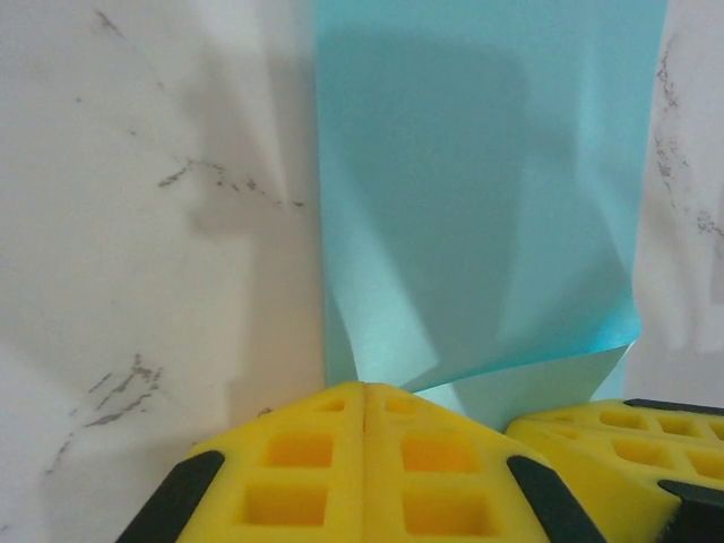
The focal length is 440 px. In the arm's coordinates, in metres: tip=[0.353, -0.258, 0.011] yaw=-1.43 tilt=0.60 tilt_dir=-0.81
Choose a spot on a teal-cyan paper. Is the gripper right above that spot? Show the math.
Teal-cyan paper: at (483, 123)
Going straight down, the gripper lands at: (365, 407)
Error right in the image ~ 0.028 m
Error up in the image ~ 0.061 m
Image right, in the arm's axes = (cos(yaw), sin(yaw)) = (cos(-1.43), sin(-1.43)) = (0.140, -0.990)
Image up, in the arm's axes = (-sin(yaw), cos(yaw)) = (0.990, 0.140)
Move = error right * image right + error up * image up = 0.028 * (0.140, -0.990) + 0.061 * (0.990, 0.140) = (0.064, -0.019) m
New position = tip + move = (0.353, -0.258) + (0.064, -0.019) = (0.417, -0.277) m
Length of the move = sqrt(0.064**2 + (-0.019)**2) = 0.067 m
Lined up (within 0.02 m)? 0.067 >= 0.02, so no
